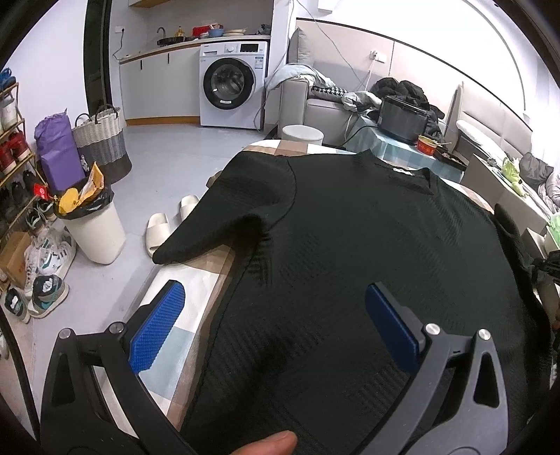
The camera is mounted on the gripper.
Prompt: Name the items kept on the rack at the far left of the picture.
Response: Shoes

Prompt: By what amount is the point at (255, 85) deeper than the white stool located at (302, 134)? Answer in a sentence.
Response: The front-to-back separation from the white stool located at (302, 134) back to the point at (255, 85) is 31.8 centimeters.

Prompt: Is it the point located at (350, 227) or the point located at (196, 315) that's farther from the camera? Answer in a sentence.
Response: Given the point located at (350, 227) and the point located at (196, 315), the farther one from the lens is the point located at (350, 227).

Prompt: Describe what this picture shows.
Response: A black garment is spread out on a pale surface in front of the gripper, in a room with a washing machine, a sofa and a rack of shoes.

Prompt: please estimate depth for the point at (358, 167)
Answer in a sentence.
Response: In this image, the depth of the point at (358, 167) is roughly 46.5 centimeters.

Prompt: Nearer to camera: the bin located at (94, 227), or the point at (123, 89)? Answer in a sentence.
Response: Between the bin located at (94, 227) and the point at (123, 89), the one closer to the camera is the bin located at (94, 227).

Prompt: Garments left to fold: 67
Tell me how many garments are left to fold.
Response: 67 garments

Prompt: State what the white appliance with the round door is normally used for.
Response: It is used for washing clothes.

